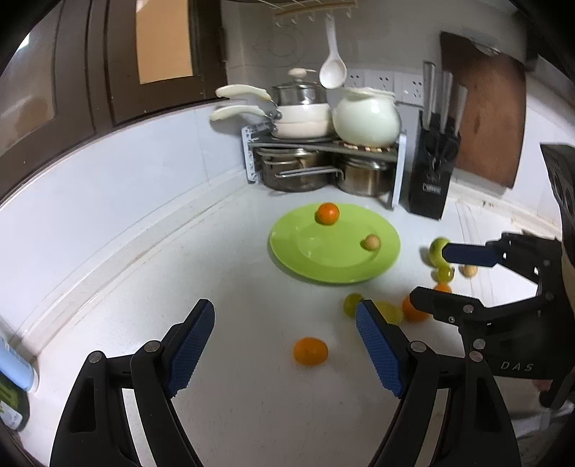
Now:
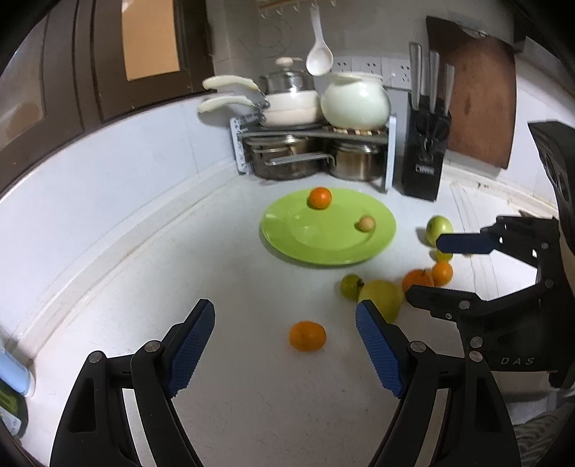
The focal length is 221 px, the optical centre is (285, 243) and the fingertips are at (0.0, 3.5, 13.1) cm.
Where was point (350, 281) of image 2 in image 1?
[354, 300]
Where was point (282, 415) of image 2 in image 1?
[283, 423]
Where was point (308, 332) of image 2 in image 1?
[311, 348]
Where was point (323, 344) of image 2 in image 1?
[325, 359]
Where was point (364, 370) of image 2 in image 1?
[364, 385]
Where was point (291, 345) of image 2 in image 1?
[295, 359]
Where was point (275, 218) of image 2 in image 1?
[282, 231]
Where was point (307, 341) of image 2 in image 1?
[310, 356]
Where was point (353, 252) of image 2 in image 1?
[357, 270]
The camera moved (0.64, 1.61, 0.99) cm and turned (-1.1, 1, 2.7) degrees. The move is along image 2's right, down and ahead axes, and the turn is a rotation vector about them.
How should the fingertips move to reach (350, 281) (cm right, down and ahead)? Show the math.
Match in image 1: (354, 300)
Lens distortion: too large to triangulate
Depth by eye ≈ 24.0 cm
Right of the camera ≈ 7.4 cm
Down from the camera ≈ 4.3 cm
From the fingertips = (right, down, depth) − fingertips = (7.4, 4.3, 24.0) − (0.0, 3.5, 13.1) = (7.4, 0.8, 10.9) cm
Between the fingers? no
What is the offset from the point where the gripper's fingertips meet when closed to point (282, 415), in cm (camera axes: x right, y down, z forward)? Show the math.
Match in image 1: (283, 423)
Lens distortion: too large to triangulate
Depth by eye ≈ 15.3 cm
Right of the camera ≈ -0.2 cm
Down from the camera ≈ 15.2 cm
From the fingertips = (right, down, depth) − fingertips = (-0.2, 15.2, 15.3) − (0.0, 3.5, 13.1) = (-0.2, 11.7, 2.2) cm
Between the fingers? no
